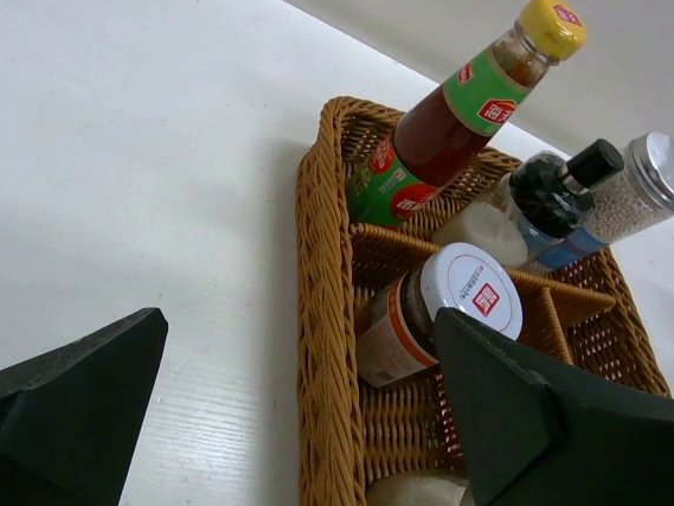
Range to the spot at (173,65)?
Options: 20.2 inches | 14.3 inches
-> 14.3 inches
Which would the camera see as farther away: the spot at (262,5) or the spot at (365,286)?
Options: the spot at (365,286) | the spot at (262,5)
-> the spot at (262,5)
Find the distance between the spot at (173,65) and the spot at (262,5).
Options: 10.6 inches | 3.4 inches | 6.0 inches
-> 6.0 inches
How far into the scene is the spot at (322,200), counting from the camera?
Options: 5.3 inches | 11.6 inches
-> 11.6 inches
From the camera, how far is the spot at (612,226)?
Options: 29.4 inches | 13.5 inches
-> 13.5 inches
Estimate the distance between the camera and the spot at (540,319).
Options: 7.1 inches | 13.9 inches | 27.2 inches
-> 13.9 inches
